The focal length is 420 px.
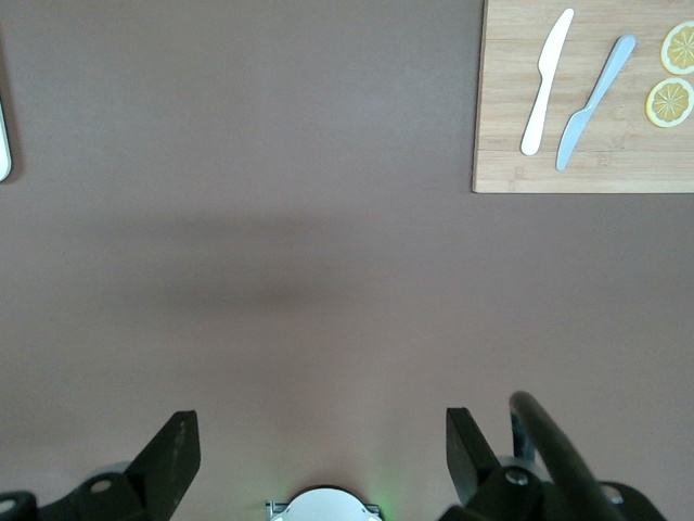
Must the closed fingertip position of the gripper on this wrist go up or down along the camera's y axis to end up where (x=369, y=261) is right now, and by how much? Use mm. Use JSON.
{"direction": "up", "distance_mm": 61}

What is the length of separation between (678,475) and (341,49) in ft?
2.745

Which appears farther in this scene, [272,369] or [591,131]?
[272,369]

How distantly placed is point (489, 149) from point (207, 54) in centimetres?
37.7

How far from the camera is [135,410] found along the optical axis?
646 mm

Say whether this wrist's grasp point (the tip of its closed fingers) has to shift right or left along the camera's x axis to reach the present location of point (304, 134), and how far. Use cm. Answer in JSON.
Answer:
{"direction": "left", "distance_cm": 4.8}

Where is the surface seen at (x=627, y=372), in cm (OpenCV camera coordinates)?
(42.3, 16.8, 63.3)

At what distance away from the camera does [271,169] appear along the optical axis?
0.558m

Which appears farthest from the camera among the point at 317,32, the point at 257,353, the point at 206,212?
the point at 257,353

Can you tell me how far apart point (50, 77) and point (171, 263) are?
0.276 m

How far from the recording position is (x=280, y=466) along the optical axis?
0.672 metres

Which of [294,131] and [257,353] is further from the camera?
[257,353]

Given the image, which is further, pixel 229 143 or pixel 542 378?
pixel 542 378

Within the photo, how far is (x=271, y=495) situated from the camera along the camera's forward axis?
686 mm

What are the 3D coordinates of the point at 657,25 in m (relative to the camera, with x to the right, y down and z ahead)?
(0.375, -0.288, 0.507)

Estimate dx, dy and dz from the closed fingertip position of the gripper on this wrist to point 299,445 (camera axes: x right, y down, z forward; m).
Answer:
(-0.068, 0.231, 0.499)

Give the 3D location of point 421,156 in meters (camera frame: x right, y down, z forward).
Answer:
(0.095, -0.139, 0.554)

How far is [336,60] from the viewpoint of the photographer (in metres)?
0.524

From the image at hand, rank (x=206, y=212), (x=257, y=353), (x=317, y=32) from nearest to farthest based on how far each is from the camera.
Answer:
(x=317, y=32) → (x=206, y=212) → (x=257, y=353)

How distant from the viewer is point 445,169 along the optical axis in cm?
55.8

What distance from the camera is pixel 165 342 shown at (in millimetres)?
618

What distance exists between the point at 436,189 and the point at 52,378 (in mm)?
635

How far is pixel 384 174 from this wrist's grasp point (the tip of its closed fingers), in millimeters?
437

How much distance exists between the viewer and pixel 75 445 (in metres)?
0.661

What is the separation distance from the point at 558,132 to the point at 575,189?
0.078 metres

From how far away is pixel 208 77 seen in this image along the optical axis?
52.9 centimetres

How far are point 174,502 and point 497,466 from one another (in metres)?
0.096
